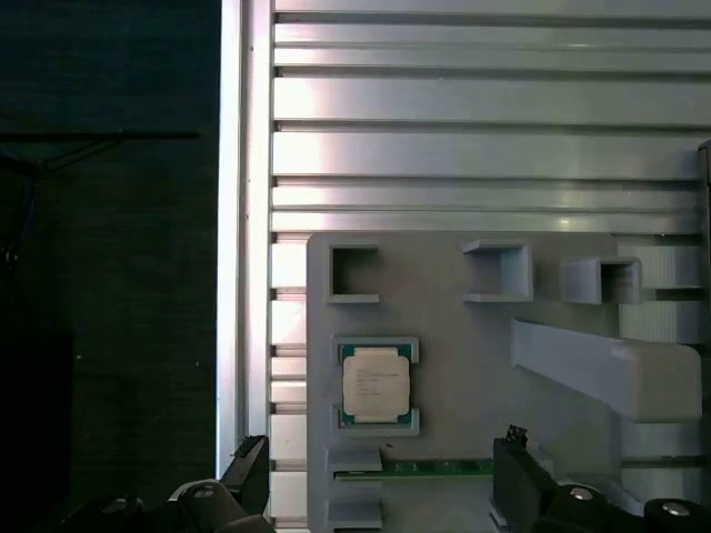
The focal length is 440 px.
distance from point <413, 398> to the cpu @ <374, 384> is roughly 3.4 cm
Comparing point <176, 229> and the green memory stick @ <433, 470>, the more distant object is point <176, 229>.
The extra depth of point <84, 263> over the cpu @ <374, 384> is 85.2 cm.
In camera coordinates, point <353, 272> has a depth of 30.5 cm.
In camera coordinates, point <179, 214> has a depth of 114.3 cm.
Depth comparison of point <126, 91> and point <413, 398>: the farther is point <126, 91>.
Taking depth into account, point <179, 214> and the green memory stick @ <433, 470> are 103.5 cm apart.
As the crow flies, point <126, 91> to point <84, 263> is 46.9 cm.
